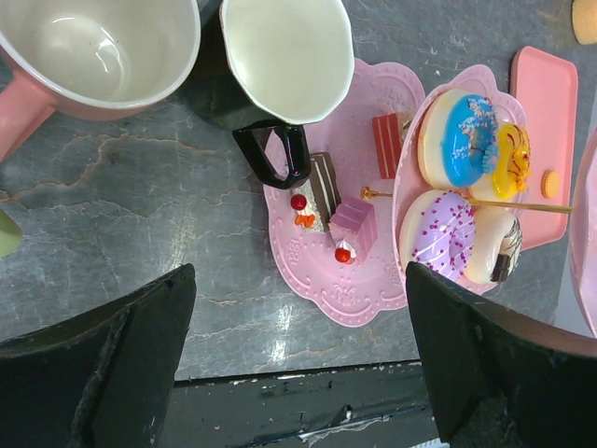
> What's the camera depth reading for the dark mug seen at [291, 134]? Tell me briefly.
It's roughly 20.8 centimetres from the lens.
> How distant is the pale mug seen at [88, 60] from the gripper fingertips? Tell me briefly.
It's 19.6 centimetres.
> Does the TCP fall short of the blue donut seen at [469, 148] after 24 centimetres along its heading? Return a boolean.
False
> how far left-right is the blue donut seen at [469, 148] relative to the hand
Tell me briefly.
That's 11.1 centimetres to the right.
